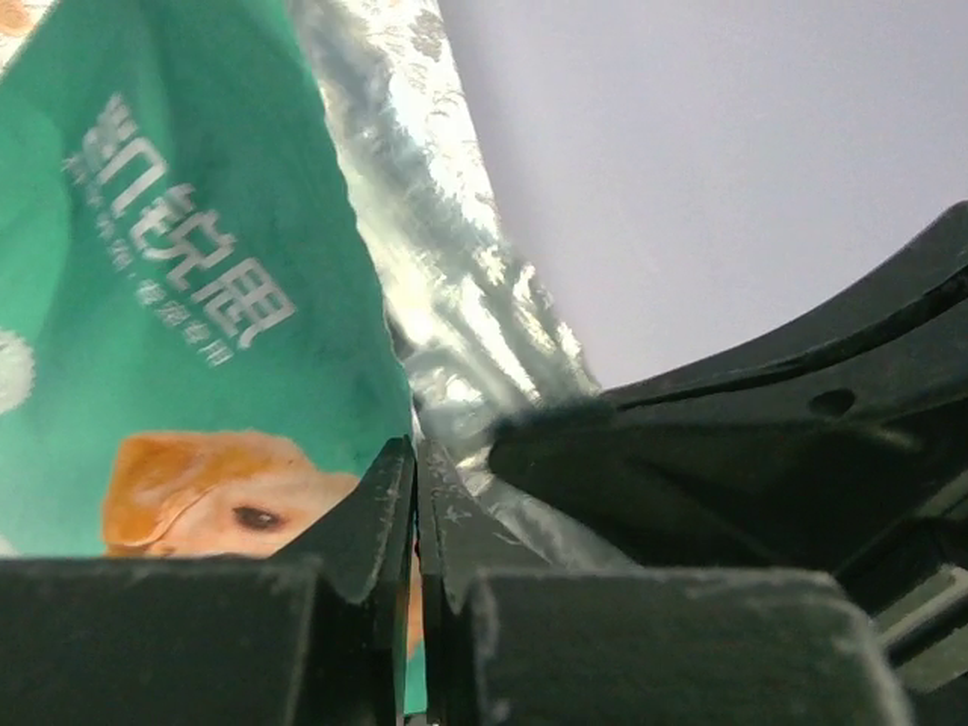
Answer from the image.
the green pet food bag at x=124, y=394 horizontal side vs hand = left
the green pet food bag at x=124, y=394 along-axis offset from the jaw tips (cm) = 2.8
